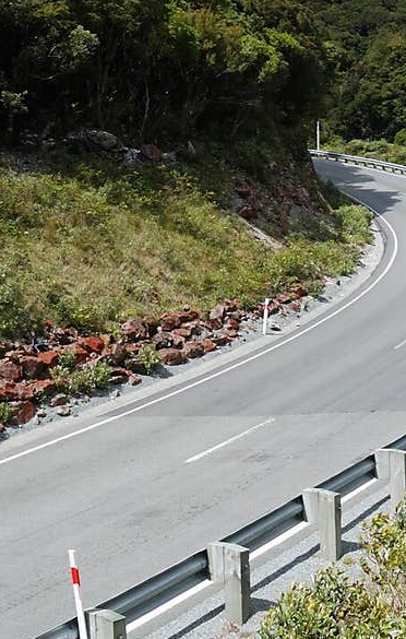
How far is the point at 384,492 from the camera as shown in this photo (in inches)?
478

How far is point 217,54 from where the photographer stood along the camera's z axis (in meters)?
32.8

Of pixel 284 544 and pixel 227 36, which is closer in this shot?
pixel 284 544

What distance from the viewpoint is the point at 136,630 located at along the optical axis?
8.30 m

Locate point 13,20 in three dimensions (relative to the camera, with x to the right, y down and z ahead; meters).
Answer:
(-5.91, -9.35, 26.67)

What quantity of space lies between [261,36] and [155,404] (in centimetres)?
2409

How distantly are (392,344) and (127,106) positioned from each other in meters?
14.8

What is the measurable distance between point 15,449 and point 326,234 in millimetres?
21950

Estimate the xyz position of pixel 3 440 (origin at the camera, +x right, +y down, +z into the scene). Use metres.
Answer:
(-3.68, 2.21, 16.42)

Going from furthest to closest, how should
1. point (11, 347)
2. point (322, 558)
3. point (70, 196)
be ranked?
point (70, 196) → point (11, 347) → point (322, 558)

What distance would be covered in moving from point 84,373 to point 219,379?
10.7ft

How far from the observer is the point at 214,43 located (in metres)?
32.4

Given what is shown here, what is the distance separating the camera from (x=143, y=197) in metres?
27.8

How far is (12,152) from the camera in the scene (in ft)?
91.1

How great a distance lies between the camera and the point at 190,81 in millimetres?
33466

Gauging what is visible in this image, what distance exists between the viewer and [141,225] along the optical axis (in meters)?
26.2

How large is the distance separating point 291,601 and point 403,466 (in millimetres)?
4275

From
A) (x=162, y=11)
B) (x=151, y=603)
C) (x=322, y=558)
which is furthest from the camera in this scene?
(x=162, y=11)

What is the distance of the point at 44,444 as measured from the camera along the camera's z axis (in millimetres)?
16159

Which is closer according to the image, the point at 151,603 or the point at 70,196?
the point at 151,603

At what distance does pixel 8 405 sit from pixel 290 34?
95.3ft

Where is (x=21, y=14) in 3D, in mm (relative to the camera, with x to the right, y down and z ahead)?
(-5659, -9496, 26589)

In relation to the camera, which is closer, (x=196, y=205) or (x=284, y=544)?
(x=284, y=544)
